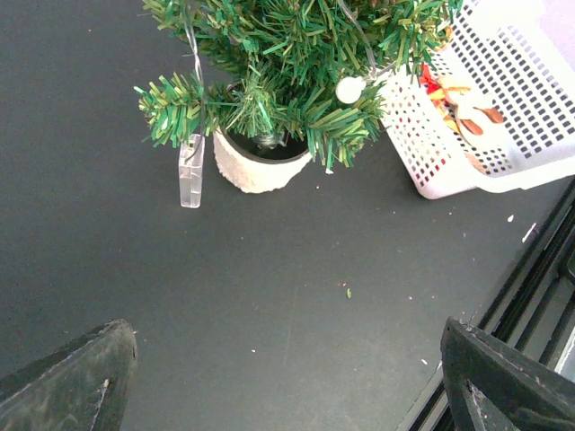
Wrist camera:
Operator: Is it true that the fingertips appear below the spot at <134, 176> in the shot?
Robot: Yes.
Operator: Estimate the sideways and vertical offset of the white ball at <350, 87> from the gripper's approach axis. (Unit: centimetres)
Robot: 3.4 cm to the right / 5.1 cm up.
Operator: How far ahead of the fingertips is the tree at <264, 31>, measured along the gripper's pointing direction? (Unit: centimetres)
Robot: 13.7 cm.
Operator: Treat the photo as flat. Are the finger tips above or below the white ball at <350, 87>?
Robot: Below.
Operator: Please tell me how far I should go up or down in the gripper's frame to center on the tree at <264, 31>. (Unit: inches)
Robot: 3.2 in up.
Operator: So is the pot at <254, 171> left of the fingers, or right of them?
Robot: Left.
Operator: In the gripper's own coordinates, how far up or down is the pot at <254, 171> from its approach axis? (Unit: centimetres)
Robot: 2.7 cm down.
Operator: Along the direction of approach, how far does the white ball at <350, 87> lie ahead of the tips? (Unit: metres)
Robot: 0.150 m.
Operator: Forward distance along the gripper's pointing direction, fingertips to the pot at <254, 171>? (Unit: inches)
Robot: 9.1 in.
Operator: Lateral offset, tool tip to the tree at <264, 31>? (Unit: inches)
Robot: 0.6 in to the left.
